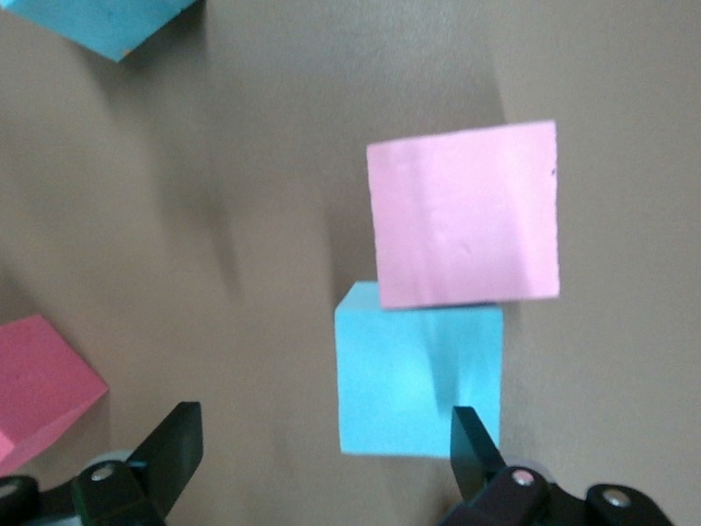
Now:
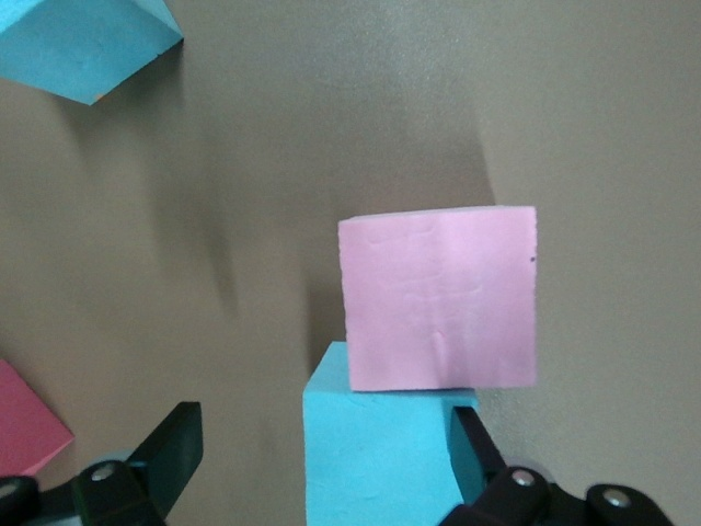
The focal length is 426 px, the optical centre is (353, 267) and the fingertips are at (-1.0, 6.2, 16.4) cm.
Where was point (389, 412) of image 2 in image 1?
[417, 329]
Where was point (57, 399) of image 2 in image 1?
[91, 351]
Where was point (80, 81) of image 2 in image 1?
[110, 34]
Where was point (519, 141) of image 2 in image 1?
[534, 79]
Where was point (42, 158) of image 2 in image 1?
[72, 115]
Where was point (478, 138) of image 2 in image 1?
[493, 78]
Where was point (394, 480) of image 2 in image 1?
[424, 395]
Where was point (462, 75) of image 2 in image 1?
[477, 16]
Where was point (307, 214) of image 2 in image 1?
[328, 159]
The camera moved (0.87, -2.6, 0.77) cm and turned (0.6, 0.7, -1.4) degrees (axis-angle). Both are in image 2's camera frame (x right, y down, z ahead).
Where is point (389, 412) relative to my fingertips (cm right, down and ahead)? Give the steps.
Match in image 1: (417, 329)
Lens distortion: small
Without the rotation = (417, 329) rotated by (-0.6, -0.7, 1.4) degrees = (410, 335)
Parallax in y = 335 - 412 = -77 px
Pixels from centre = 335 - 267 = 68 px
Depth = (focal length · move down - pixels from centre · move ahead) / parallax = (426 · (-2.6) - 68 · 0.77) / (-77) = (-1107.6 - 52.36) / (-77) = -1159.96 / (-77) = 15.1 cm
Right of the camera = (x - centre x) · depth / focal length = (389 - 353) · 15.1 / 426 = 1.3 cm
Down from the camera = (y - centre y) · depth / focal length = (412 - 267) · 15.1 / 426 = 5.1 cm
From the fingertips = (right, down, depth) - fingertips = (1.3, 5.1, 15.1) - (-1.0, 6.2, 16.4) = (2.3, -1.1, -1.3) cm
Would the fingertips close on that exact spot? maybe
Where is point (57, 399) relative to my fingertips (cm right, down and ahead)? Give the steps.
Match in image 1: (91, 351)
Lens distortion: small
Without the rotation = (91, 351) rotated by (-0.6, -0.7, 1.4) degrees = (81, 350)
Parallax in y = 350 - 399 = -49 px
Pixels from centre = 350 - 267 = 83 px
Depth = (focal length · move down - pixels from centre · move ahead) / parallax = (426 · (-2.6) - 83 · 0.77) / (-49) = (-1107.6 - 63.91) / (-49) = -1171.51 / (-49) = 23.9 cm
Right of the camera ≈ -16.8 cm
Down from the camera ≈ 7.5 cm
From the fingertips = (right, down, depth) - fingertips = (-16.8, 7.5, 23.9) - (-1.0, 6.2, 16.4) = (-15.8, 1.3, 7.5) cm
Would the fingertips close on that exact spot? no
